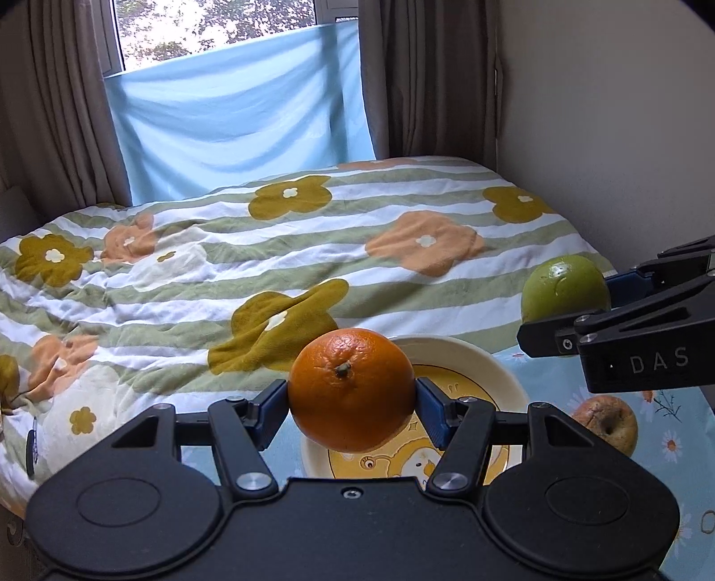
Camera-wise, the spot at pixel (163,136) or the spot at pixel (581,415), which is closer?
The spot at pixel (581,415) is closer to the camera.
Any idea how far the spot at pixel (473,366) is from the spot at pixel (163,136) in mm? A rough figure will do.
The distance is about 1491 millimeters.
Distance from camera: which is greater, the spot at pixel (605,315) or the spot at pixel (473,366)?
My answer is the spot at pixel (473,366).
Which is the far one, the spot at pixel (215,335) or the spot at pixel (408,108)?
I'd go with the spot at pixel (408,108).
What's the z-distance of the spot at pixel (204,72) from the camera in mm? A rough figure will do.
That's 1006 millimeters.
